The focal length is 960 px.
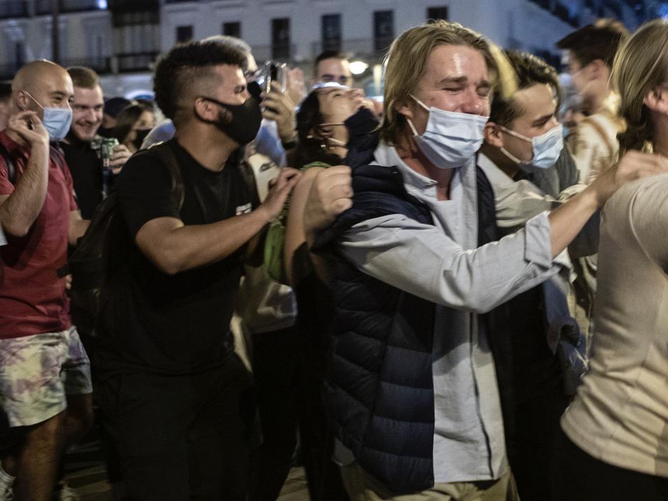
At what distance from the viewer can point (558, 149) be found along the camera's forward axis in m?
3.98

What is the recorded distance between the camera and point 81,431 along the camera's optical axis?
592 centimetres

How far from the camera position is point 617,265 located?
2359mm

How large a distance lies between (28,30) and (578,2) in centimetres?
3519

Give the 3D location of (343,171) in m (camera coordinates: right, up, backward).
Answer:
(0.03, 0.21, -2.58)

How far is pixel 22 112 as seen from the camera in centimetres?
498

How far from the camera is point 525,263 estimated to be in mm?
2381

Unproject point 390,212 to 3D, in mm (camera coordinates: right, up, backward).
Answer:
(154, 105, -2590)

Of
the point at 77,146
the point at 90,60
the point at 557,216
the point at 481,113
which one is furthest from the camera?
the point at 90,60

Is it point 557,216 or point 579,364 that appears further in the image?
point 579,364

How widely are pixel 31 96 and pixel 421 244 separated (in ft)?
11.5

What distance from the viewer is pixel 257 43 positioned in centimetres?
5098

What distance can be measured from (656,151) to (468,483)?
42.0 inches

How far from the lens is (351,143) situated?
310 cm

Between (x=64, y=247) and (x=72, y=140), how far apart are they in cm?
176

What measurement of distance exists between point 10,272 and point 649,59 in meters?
3.70

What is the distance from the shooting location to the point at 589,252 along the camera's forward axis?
3.31 m

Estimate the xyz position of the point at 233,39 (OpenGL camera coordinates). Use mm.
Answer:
(-416, 888, -4049)

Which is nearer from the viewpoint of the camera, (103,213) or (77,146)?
(103,213)

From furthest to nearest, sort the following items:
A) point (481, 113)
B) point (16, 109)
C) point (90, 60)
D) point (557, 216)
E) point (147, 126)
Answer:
1. point (90, 60)
2. point (147, 126)
3. point (16, 109)
4. point (481, 113)
5. point (557, 216)

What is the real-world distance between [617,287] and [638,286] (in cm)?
8

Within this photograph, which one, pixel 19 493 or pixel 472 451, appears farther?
pixel 19 493

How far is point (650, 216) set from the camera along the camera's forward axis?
218 centimetres
